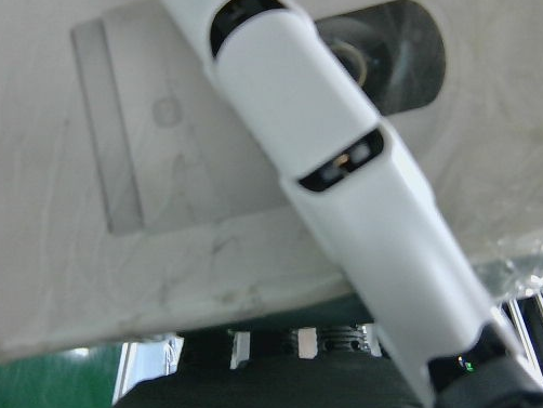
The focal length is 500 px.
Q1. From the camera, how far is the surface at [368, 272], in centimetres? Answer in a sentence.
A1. From the viewpoint of this photo, the surface at [368, 272] is 7.7 centimetres away.

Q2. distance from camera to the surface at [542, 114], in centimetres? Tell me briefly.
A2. The depth of the surface at [542, 114] is 9.6 centimetres.

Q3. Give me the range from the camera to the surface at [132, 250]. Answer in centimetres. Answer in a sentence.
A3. Looking through the camera, the surface at [132, 250] is about 10.6 centimetres away.

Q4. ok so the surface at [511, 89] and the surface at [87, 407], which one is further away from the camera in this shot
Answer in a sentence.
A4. Of the surface at [511, 89] and the surface at [87, 407], the more distant from the viewpoint is the surface at [87, 407].

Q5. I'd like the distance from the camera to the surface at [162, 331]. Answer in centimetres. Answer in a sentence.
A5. The camera is separated from the surface at [162, 331] by 10.3 centimetres.

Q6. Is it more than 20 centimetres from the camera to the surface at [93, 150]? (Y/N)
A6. N

